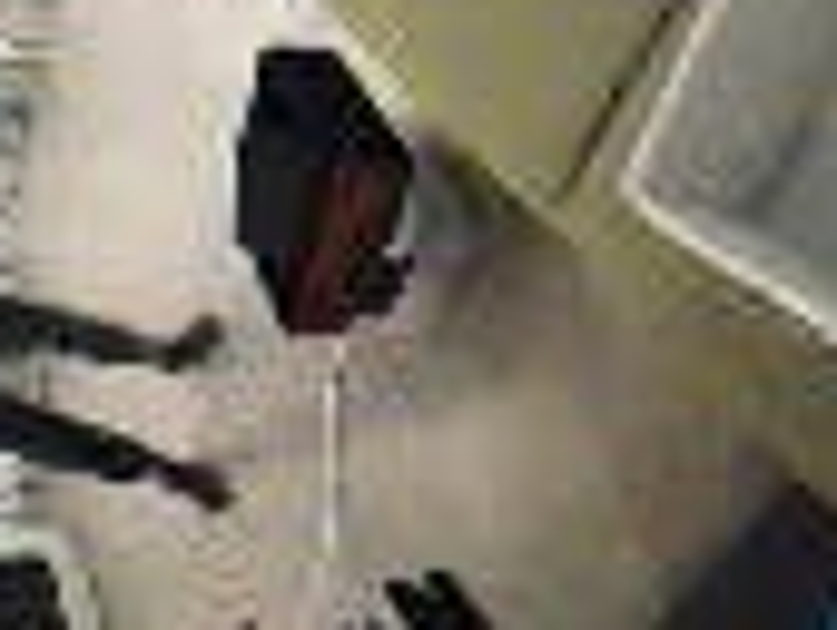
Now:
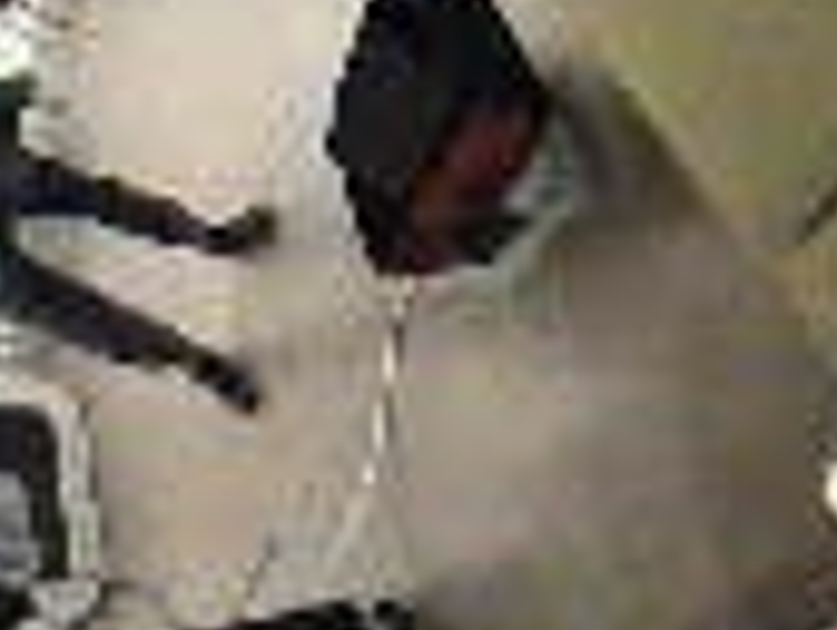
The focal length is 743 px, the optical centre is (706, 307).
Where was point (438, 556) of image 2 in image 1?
hidden
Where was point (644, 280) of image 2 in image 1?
[530, 303]
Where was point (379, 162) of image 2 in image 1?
[280, 238]
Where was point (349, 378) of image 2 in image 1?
[300, 456]
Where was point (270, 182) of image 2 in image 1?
[207, 294]
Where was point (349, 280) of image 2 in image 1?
[287, 364]
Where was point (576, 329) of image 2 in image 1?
[478, 352]
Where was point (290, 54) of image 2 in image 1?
[209, 170]
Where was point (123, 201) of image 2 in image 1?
[77, 329]
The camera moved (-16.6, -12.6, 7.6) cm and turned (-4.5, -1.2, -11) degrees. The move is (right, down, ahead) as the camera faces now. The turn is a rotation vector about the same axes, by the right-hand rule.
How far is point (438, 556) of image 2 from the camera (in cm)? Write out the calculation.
Match in image 1: hidden, so can't triangulate
Estimated depth ≈ 142.8 cm
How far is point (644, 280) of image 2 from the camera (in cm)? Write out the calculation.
Match in image 1: (530, 303)
Lens distortion: small
With the camera's turn undone = (530, 303) rotated by (4.5, 1.2, 11) degrees = (555, 213)
Disparity in x = 555 − 644 = -89 px
Pixels from centre = 555 − 706 = -151 px
Depth = (focal length × move right − pixels from centre × move ahead) / disparity = (743 × (-16.6) − (-151) × 7.6) / (-89) = (-12333.8 − (-1147.6)) / (-89) = -11186.2 / (-89) = 125.7 cm
